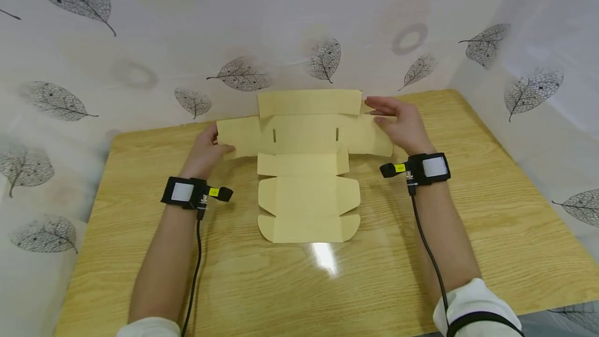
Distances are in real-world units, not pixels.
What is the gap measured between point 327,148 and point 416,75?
332mm

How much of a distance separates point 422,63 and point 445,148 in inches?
9.44

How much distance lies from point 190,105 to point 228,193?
0.946 ft

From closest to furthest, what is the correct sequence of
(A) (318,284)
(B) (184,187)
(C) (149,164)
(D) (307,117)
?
(B) (184,187), (A) (318,284), (D) (307,117), (C) (149,164)

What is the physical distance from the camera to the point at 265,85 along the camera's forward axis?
1.747ft

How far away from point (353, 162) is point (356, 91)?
0.186m

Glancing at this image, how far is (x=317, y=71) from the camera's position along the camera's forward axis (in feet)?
1.692

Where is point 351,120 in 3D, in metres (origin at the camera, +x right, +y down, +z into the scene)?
(0.114, -0.117, 0.486)

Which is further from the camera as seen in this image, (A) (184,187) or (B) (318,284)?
(B) (318,284)

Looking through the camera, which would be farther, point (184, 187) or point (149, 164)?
point (149, 164)

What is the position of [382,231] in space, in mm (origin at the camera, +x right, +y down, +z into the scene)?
(170, 144, 458)

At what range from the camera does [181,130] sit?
2.008 feet

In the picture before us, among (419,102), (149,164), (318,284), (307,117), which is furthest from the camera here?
(419,102)

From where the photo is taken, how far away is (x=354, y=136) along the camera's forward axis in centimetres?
50.3

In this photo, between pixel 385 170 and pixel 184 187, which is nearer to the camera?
pixel 184 187

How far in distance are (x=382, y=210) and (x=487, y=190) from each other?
0.245 metres

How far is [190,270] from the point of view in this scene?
1.283 feet

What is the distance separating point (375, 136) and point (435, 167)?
0.483ft

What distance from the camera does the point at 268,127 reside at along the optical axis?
49.9cm

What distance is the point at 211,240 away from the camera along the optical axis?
18.14 inches

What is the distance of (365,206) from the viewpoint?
0.485 metres

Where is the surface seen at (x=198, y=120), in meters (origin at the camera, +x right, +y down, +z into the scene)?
(-0.289, -0.152, 0.627)

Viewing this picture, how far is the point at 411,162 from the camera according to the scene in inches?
15.63
